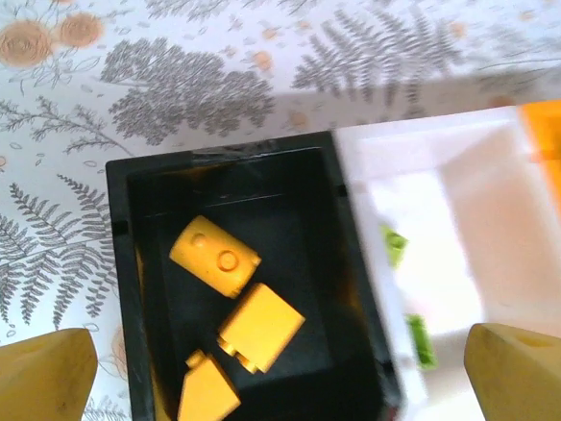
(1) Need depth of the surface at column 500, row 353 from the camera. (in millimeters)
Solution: Somewhere near 83 mm.
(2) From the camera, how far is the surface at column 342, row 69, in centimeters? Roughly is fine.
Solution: I'd estimate 31 cm.
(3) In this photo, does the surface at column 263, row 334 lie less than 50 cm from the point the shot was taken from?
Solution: Yes.
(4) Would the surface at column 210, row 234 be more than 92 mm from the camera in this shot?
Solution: Yes.
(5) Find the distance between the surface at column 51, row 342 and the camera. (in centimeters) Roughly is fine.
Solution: I'd say 8 cm.
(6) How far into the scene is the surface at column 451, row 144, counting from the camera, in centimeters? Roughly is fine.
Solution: It's about 24 cm away.
